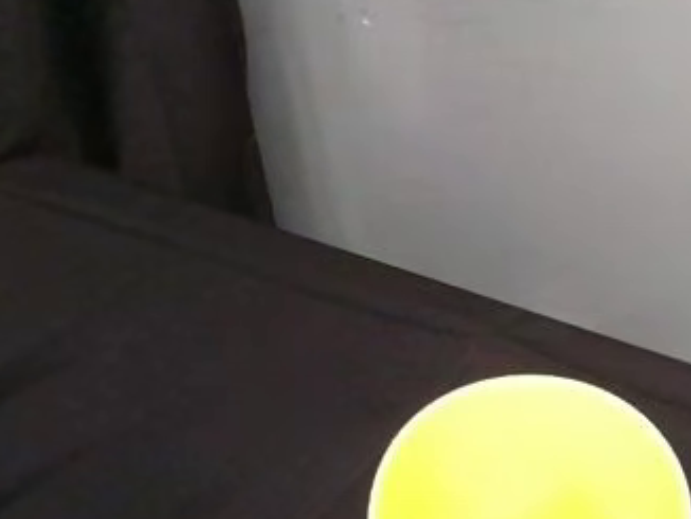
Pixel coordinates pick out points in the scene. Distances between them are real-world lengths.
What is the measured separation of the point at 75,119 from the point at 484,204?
0.423 meters

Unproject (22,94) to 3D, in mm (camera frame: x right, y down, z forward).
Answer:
(-301, -156, 849)

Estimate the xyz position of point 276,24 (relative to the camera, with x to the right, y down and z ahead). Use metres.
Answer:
(-0.074, -0.265, 0.973)

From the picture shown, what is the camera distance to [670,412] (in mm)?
419

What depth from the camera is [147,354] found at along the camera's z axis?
0.555 m

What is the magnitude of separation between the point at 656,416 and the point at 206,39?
60.0 cm

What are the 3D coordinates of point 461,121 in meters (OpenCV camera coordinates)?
(0.118, -0.139, 0.843)

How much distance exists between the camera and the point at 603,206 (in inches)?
30.08

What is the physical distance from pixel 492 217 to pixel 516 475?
72.1 centimetres

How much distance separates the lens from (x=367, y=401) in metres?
0.477

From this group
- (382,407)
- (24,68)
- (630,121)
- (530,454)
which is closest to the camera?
(530,454)

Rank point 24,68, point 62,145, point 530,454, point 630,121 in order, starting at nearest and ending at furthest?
point 530,454, point 630,121, point 24,68, point 62,145

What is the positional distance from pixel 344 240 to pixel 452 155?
25.3cm

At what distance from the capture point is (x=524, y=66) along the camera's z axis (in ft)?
2.474

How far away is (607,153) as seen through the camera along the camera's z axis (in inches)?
28.85

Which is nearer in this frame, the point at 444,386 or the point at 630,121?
the point at 444,386

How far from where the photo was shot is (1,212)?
779mm

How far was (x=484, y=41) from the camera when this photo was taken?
77.4cm

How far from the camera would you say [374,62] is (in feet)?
2.924

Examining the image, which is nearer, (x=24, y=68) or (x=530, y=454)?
(x=530, y=454)

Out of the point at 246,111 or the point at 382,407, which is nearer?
the point at 382,407

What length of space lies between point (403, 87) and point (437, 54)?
0.218ft

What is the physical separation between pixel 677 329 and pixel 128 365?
1.657 feet
